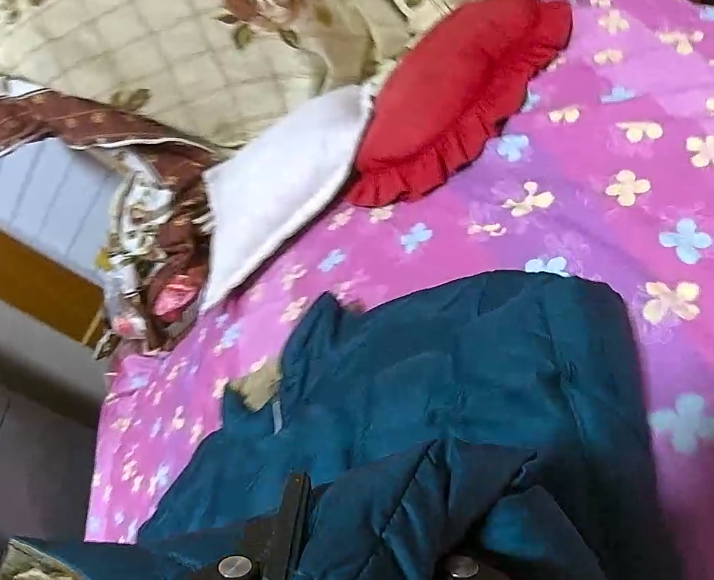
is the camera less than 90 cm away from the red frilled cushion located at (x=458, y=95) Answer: Yep.
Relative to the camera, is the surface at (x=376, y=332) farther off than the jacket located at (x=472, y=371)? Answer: Yep.
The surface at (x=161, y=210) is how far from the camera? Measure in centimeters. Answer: About 93.0 cm.
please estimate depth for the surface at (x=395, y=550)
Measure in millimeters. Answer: About 73 mm.
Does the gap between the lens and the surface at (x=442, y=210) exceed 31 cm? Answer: Yep.
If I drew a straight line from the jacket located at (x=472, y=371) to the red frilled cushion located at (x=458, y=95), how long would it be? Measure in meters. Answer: About 0.370 m.
